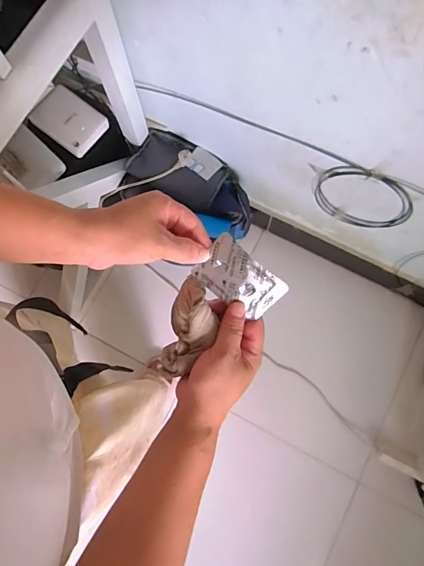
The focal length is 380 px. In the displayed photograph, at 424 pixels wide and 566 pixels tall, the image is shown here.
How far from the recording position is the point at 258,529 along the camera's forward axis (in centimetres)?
117.5

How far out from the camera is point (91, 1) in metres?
0.654

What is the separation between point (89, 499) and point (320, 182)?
78.2cm

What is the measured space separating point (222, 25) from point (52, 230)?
58.2 cm

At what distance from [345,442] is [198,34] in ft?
3.680

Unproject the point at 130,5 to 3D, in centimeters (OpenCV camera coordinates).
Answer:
(-15.9, -54.0, 74.0)

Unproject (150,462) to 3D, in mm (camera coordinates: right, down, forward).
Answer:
(-56, 164, 349)

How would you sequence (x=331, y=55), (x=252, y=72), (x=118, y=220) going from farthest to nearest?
(x=252, y=72)
(x=331, y=55)
(x=118, y=220)

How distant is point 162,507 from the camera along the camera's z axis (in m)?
0.316

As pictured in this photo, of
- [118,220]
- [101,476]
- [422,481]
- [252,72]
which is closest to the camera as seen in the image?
[118,220]

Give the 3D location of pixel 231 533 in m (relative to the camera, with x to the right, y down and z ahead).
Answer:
(0.061, 0.781, 1.185)

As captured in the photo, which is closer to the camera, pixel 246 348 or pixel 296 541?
pixel 246 348

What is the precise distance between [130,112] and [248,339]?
83.5 centimetres

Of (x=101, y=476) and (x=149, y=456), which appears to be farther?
(x=101, y=476)

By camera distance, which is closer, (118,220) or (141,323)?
(118,220)

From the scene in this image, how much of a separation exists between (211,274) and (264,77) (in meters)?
0.536

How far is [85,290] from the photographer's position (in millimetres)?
1255

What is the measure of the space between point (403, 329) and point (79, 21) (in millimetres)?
1142

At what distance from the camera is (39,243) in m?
0.296

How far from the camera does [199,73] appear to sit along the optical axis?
2.647ft

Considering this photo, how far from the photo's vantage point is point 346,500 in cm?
110.3

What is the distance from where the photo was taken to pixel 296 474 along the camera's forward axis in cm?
118.2

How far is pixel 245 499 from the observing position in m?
1.216
